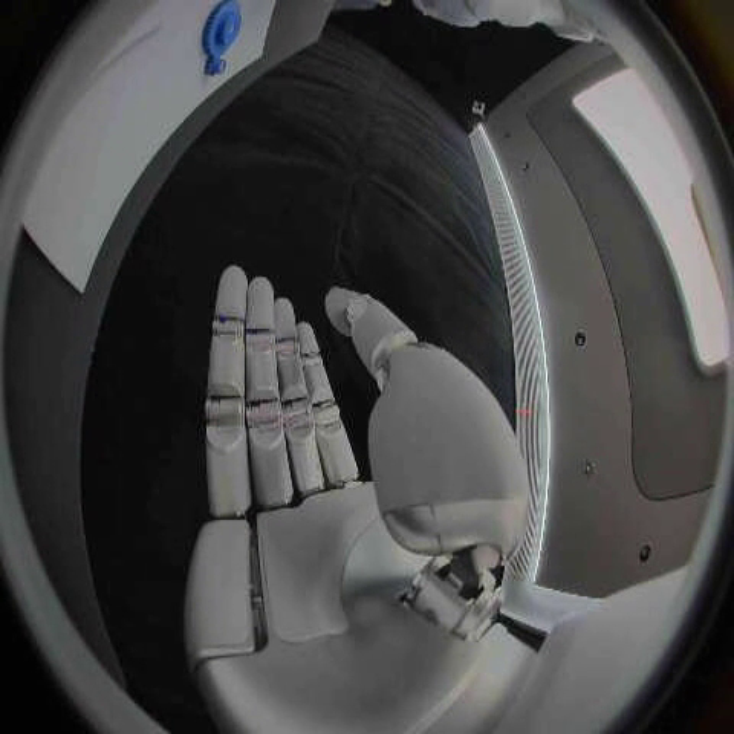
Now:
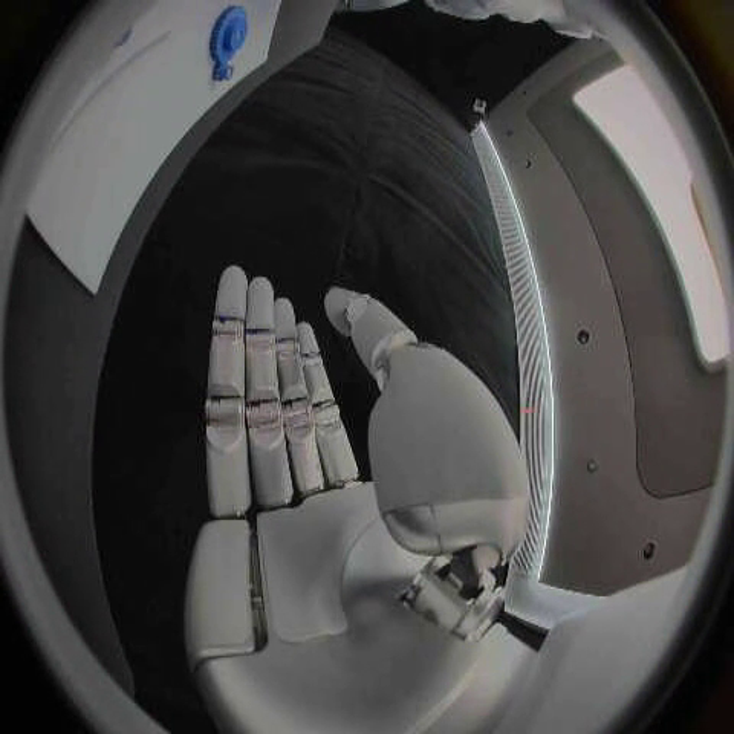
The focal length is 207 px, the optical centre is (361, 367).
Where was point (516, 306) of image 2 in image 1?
[512, 308]
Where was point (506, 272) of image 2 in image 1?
[503, 275]
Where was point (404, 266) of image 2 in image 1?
[401, 267]
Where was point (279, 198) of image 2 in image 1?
[275, 196]
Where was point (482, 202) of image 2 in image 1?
[480, 204]
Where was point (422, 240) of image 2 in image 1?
[420, 241]
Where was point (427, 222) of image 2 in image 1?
[425, 223]
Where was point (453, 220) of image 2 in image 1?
[451, 222]
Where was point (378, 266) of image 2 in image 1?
[375, 267]
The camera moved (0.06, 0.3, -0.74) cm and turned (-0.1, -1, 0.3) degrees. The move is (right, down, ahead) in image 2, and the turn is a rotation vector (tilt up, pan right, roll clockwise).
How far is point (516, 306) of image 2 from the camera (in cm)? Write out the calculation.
Match in image 1: (512, 308)
Lens distortion: too large to triangulate
Depth by eye ≈ 107.7 cm
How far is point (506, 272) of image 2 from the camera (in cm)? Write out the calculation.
Match in image 1: (503, 275)
Lens distortion: too large to triangulate
Depth by eye ≈ 113.0 cm
